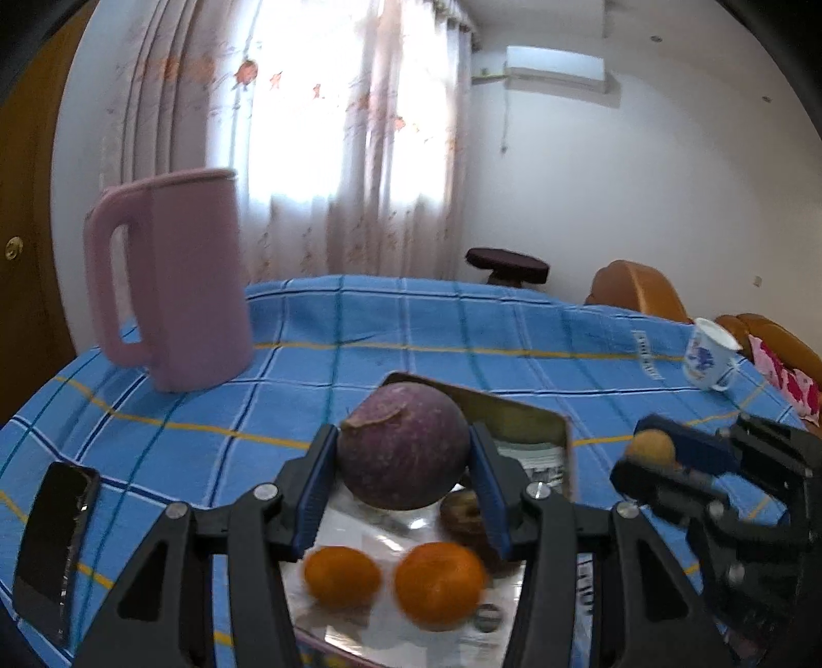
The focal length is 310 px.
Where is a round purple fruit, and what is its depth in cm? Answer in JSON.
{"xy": [404, 444], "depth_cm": 9.2}
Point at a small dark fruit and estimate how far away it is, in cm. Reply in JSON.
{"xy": [462, 514], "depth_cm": 16.1}
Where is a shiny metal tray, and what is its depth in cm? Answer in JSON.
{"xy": [529, 437], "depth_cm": 23.3}
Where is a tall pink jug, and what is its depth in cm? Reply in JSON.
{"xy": [174, 283], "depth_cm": 22.3}
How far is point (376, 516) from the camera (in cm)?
17.8
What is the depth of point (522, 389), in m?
0.319
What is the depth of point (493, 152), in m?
2.095
